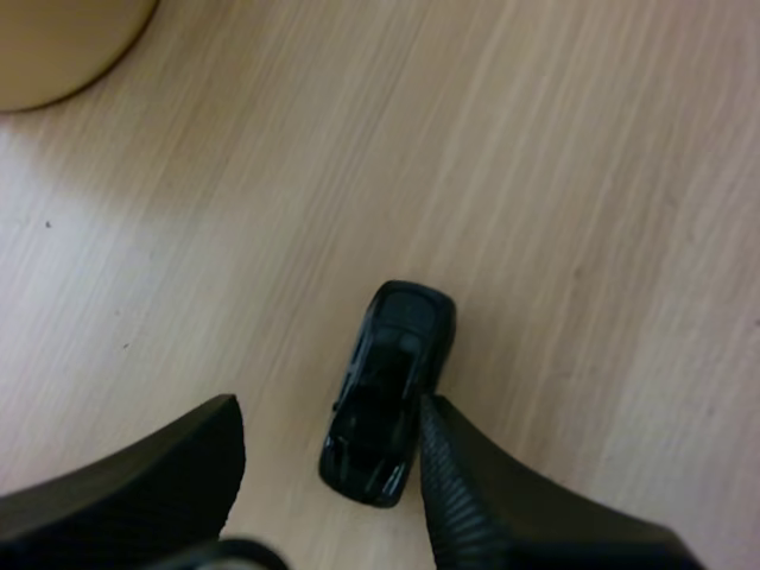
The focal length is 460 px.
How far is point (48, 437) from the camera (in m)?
0.172
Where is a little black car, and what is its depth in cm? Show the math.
Location: (387, 399)
Opposite edges: (351, 499), (421, 286)
Apparent size = √((421 - 351)² + (499 - 286)²) = 224 px
Physical size ≈ 6.6 cm
Depth = focal length × physical size / apparent size = 460 × 6.6 / 224 = 13.6 cm
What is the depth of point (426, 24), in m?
0.172
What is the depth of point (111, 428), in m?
0.168
